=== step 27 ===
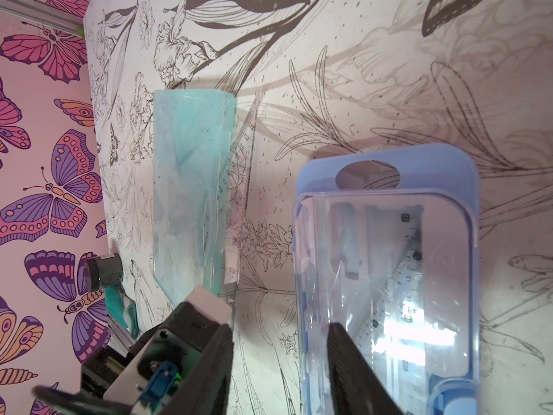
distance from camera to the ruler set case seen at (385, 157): 0.131 meters
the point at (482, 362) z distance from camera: 0.123 meters
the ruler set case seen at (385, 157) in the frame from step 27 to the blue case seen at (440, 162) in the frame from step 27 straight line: 0.026 meters
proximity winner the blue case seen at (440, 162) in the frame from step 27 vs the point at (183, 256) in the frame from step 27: the blue case seen at (440, 162) in the frame from step 27
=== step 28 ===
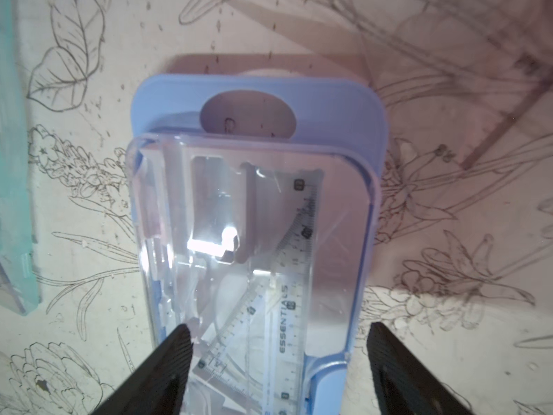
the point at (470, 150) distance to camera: 0.088 meters
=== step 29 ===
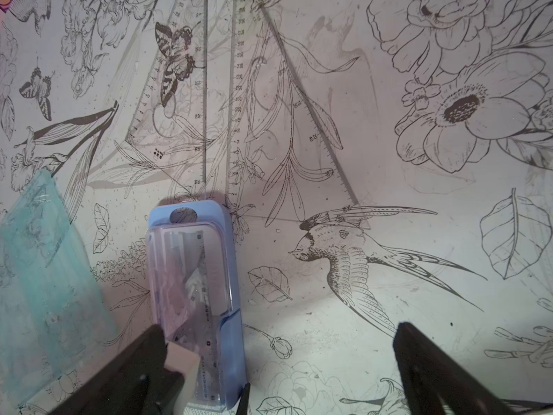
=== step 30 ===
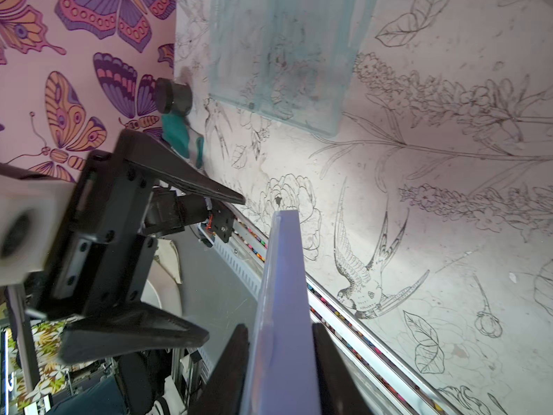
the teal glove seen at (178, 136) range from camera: 0.575 meters
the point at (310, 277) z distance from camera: 0.368 meters
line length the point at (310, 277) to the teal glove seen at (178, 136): 0.444 meters
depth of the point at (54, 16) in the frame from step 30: 0.480 meters
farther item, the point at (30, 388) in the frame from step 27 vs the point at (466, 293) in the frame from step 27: the point at (30, 388) in the frame from step 27
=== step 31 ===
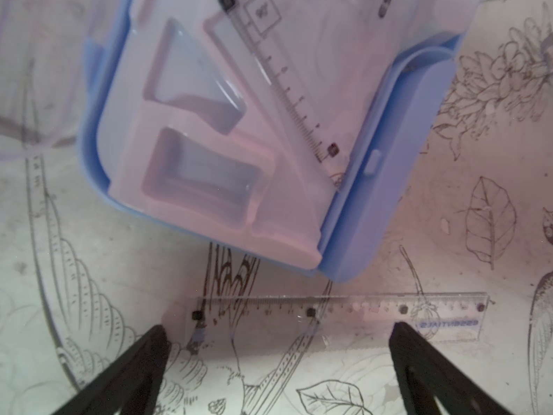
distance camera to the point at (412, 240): 0.116 meters
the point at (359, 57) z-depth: 0.083 meters
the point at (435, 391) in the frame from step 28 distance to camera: 0.062 meters
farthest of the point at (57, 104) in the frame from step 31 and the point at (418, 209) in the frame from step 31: the point at (418, 209) in the frame from step 31
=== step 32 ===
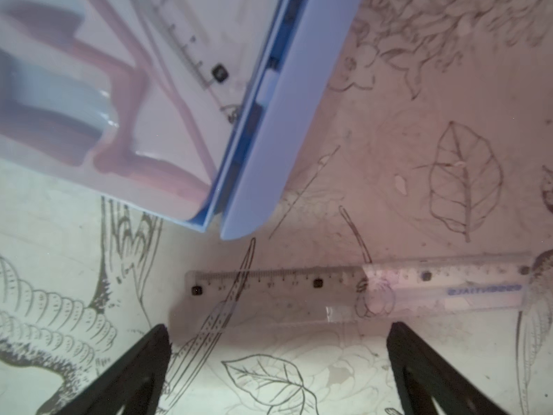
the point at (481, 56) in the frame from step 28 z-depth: 0.079 meters
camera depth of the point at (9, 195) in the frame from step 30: 0.093 meters
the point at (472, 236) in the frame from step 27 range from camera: 0.105 meters
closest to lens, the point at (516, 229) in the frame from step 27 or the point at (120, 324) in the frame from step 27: the point at (516, 229) in the frame from step 27
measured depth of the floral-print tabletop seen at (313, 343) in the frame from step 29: 0.224 meters
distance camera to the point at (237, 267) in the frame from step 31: 0.100 meters
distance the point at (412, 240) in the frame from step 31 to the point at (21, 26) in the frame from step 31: 0.166 meters
